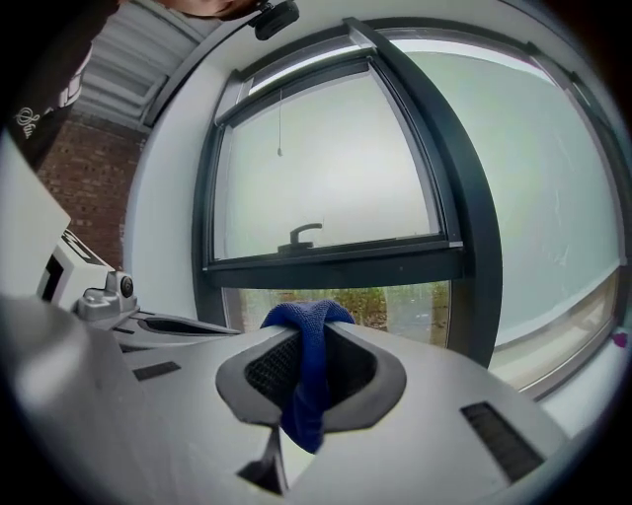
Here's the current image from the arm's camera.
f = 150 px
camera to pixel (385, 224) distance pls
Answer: Approximately 367 mm
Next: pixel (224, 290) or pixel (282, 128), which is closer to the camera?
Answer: Pixel (282, 128)
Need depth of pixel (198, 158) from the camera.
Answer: Approximately 573 mm
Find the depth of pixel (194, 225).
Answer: Approximately 544 mm
